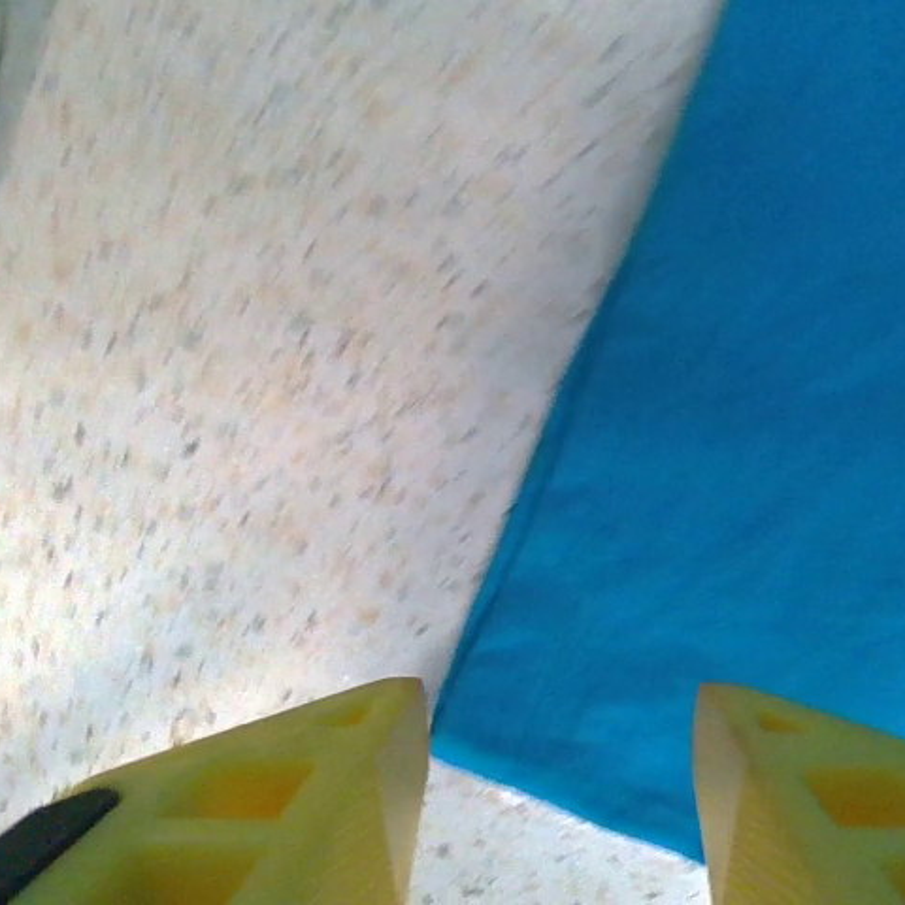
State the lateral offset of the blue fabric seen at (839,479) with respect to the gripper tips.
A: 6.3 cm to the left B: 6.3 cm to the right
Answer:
B
